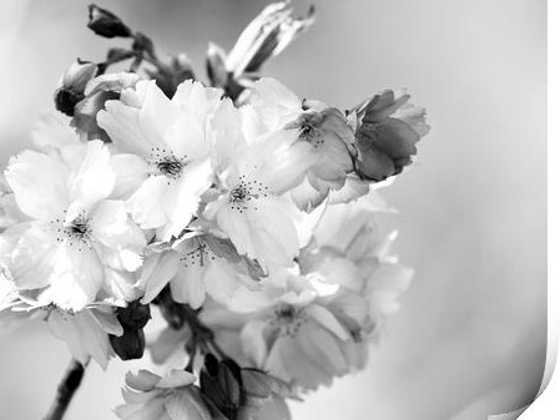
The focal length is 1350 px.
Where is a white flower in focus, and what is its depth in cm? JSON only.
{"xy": [69, 229], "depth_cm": 30.7}
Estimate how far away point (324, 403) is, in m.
0.415
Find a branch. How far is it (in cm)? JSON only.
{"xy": [54, 418], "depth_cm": 36.4}
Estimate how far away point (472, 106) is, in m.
0.407
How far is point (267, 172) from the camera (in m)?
0.298
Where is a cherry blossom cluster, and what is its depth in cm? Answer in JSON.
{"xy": [197, 229], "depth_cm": 29.3}
